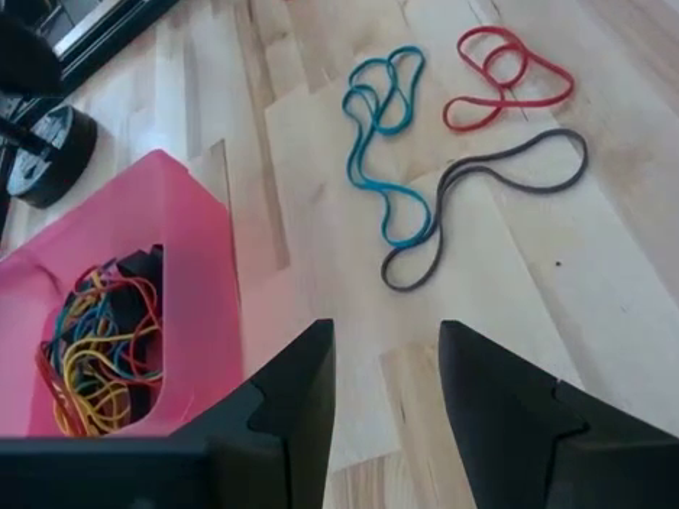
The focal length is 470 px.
> Please tell me the depth of pixel (658, 177) as seen from the camera. Report lengths in centimeters. Roughly is fine. Leave out the unit.
21
> 20 cm: is pixel (303, 99) farther than that from the camera? True or false?
True
> does pixel (495, 463) sit closer to the lens than pixel (73, 81) does
True or false?
True
> In this picture, how far from the camera is pixel (445, 431) (centimeters)? Roughly is fine. Leave out the unit.
21
> Depth order question: does pixel (204, 151) come after pixel (455, 409) going away from the camera? True or false?
True
> How far are pixel (204, 151) and pixel (445, 431) from each other (centimeters)? Roughly is fine. Leave out the unit.
31
> how far is it pixel (455, 409) to pixel (495, 463)
Report lengths in centimeters. Roughly is fine. Leave out the unit.
2
